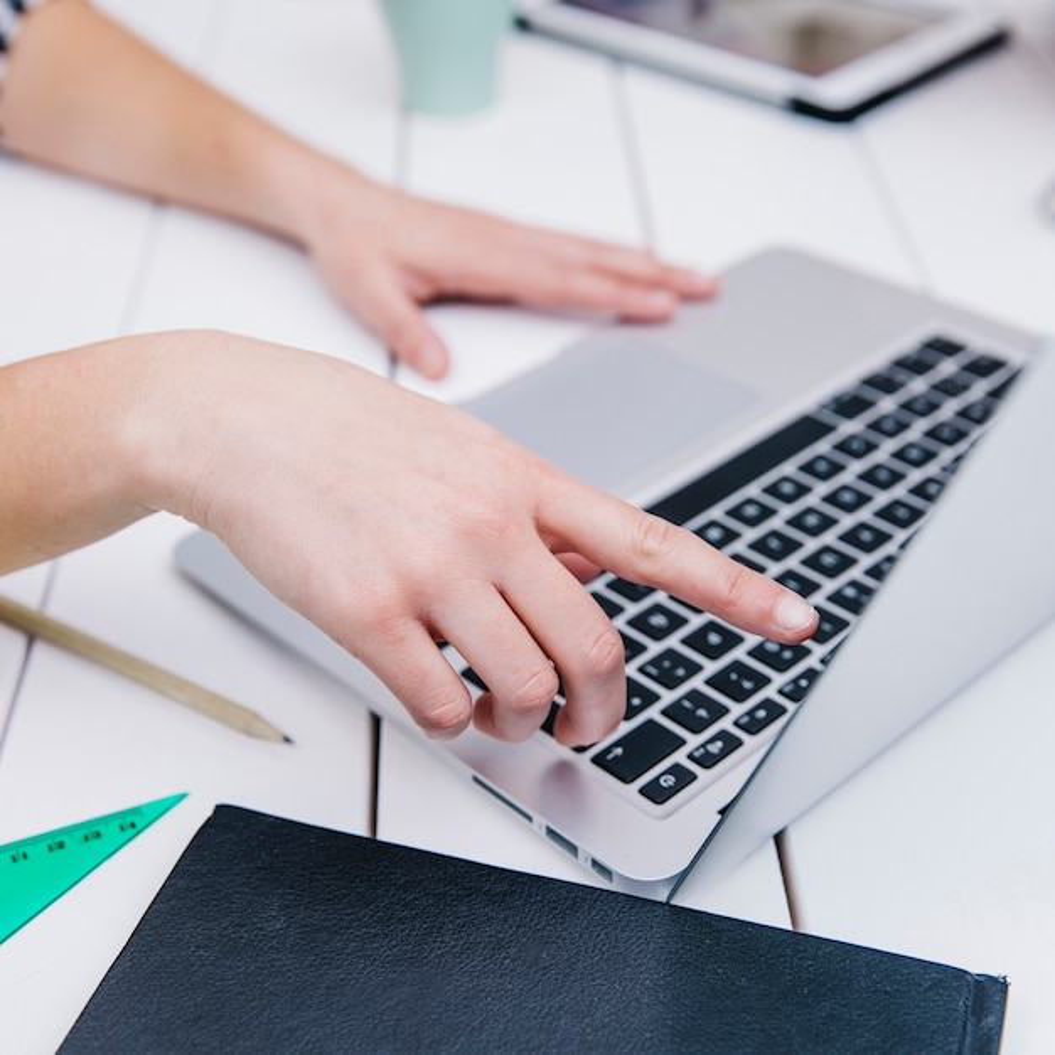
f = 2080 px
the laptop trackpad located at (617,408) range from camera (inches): 27.9
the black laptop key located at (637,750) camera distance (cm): 55.5
